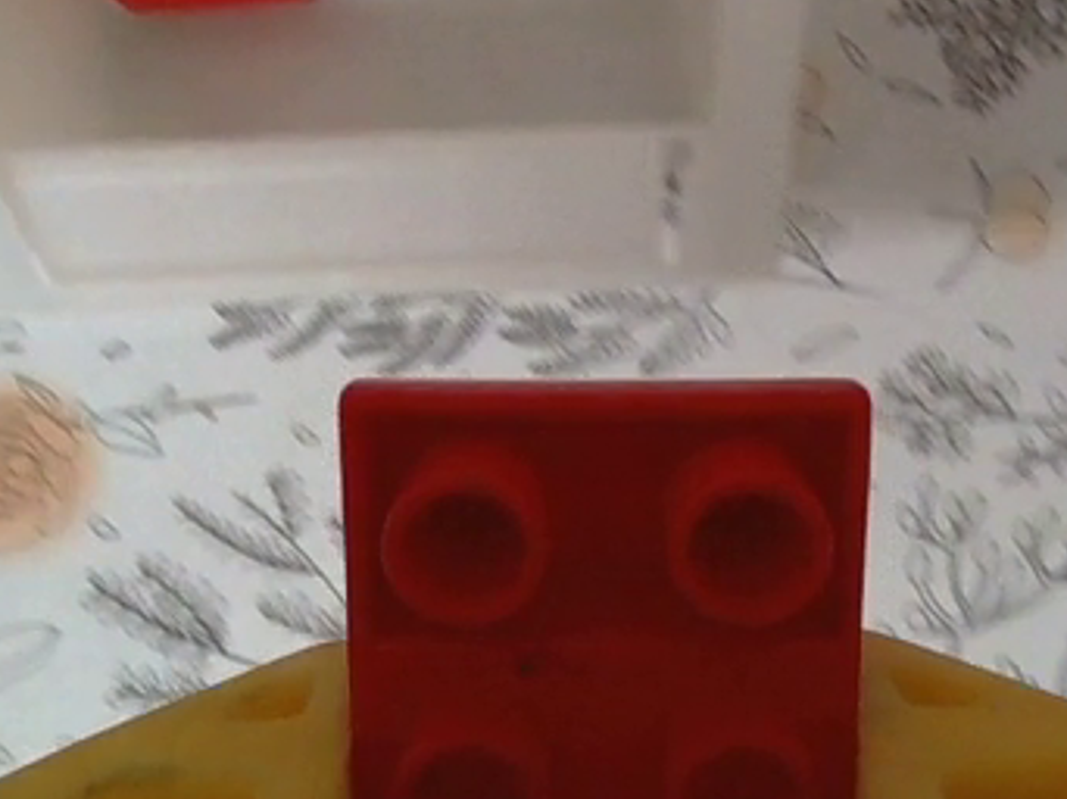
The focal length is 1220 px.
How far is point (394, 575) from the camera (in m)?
0.07
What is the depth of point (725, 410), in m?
0.07
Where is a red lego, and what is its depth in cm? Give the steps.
Location: (609, 575)
Opposite edges: (350, 686), (859, 686)
Span in the image = 859 - 350 = 509 px
Physical span ~ 3.0 cm
Distance = focal length * physical span / span in the image = 1220 * 3.0 / 509 = 7.2 cm
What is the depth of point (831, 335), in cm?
20.5
